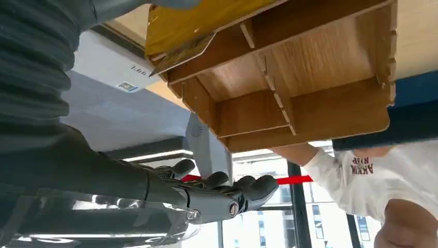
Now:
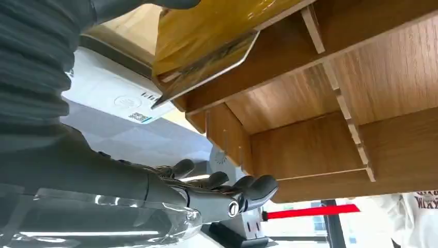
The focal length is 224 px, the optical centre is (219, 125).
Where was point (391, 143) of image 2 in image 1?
[308, 109]
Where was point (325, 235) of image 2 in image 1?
[290, 204]
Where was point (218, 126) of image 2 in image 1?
[191, 94]
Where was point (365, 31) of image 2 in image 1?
[276, 37]
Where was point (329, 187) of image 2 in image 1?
[268, 139]
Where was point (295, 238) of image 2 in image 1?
[264, 207]
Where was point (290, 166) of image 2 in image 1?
[242, 124]
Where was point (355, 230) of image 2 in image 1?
[316, 199]
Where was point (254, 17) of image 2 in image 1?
[213, 23]
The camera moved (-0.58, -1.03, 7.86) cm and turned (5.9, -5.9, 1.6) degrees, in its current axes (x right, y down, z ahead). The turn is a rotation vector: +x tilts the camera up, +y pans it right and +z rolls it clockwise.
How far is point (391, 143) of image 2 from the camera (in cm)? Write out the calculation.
Same point in image 1: (308, 109)
Lens distortion: small
With the camera's turn undone = (308, 109) rotated by (-5.9, 5.9, -1.6) degrees = (335, 129)
Parallax in x = 335 − 391 = -56 px
Pixels from centre = 335 − 219 = 116 px
Depth = (focal length × move right − pixels from centre × move ahead) ÷ parallax = (224 × (-0.58) − 116 × 7.86) ÷ (-56) = (-129.92 − 911.76) ÷ (-56) = -1041.68 ÷ (-56) = 18.6 cm
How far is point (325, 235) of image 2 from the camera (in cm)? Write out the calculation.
Same point in image 1: (290, 204)
Lens distortion: small
With the camera's turn undone = (290, 204) rotated by (-5.9, 5.9, -1.6) degrees = (323, 232)
Parallax in y = 232 − 235 = -3 px, too small to triangulate
Depth by eye ≈ 302.8 cm
